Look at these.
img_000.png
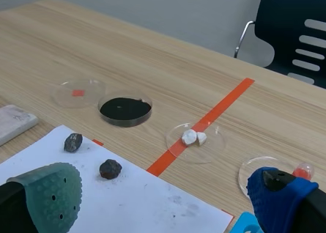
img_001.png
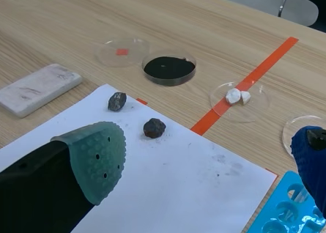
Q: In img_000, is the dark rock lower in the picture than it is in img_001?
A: Yes
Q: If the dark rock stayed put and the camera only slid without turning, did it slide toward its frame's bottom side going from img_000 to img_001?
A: Yes
